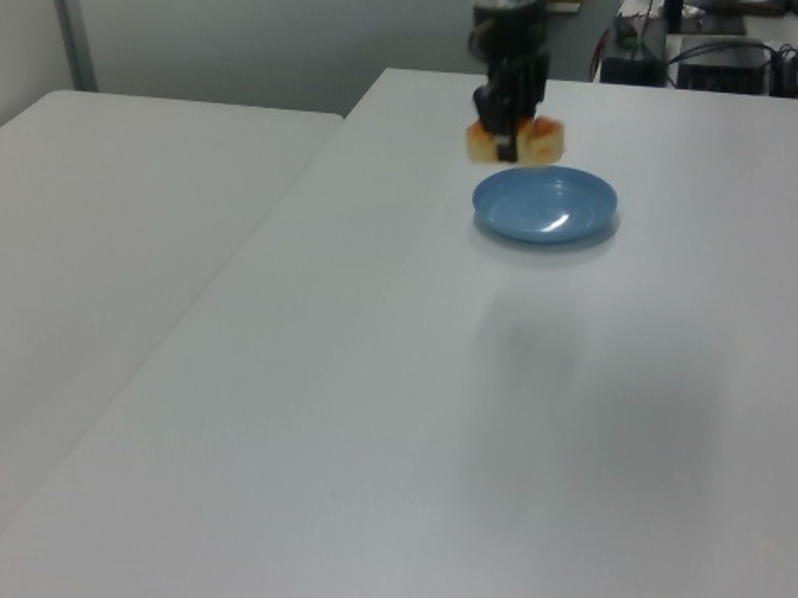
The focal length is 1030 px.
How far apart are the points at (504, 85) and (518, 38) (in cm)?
5.2
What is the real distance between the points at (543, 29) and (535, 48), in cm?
2.2
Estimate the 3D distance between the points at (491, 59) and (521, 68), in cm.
4.7
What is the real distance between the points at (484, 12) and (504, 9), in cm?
2.9
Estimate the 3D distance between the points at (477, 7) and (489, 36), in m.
0.04
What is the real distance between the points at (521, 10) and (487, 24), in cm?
3.9
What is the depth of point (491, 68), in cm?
109.3
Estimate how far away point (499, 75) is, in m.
1.09
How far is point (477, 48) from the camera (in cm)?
110.0
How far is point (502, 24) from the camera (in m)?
1.06
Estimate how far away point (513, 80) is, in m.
1.11
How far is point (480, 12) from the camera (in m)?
1.08
